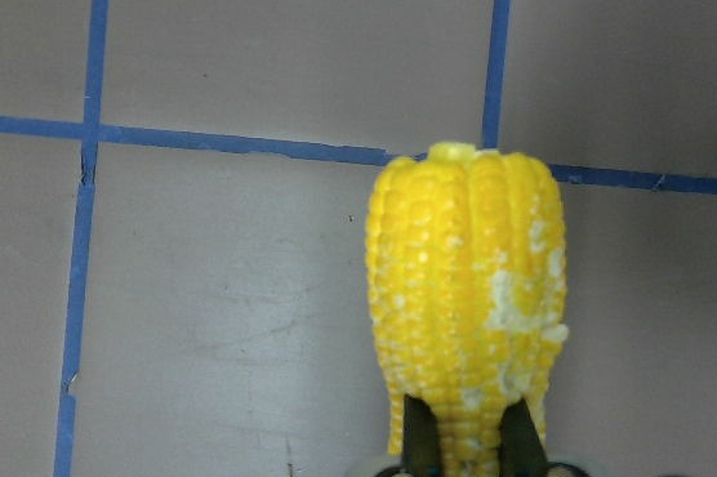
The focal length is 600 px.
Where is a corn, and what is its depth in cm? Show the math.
Location: (466, 226)
Endpoints: (374, 335), (566, 329)
Size in pixels = sqrt((566 - 374)**2 + (335 - 329)**2) = 192 px
Actual size ~ 4.9 cm
Depth = focal length * actual size / size in pixels = 600 * 4.9 / 192 = 15.3 cm
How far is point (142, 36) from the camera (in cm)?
37.3
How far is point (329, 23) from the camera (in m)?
0.373
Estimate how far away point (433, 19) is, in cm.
37.3
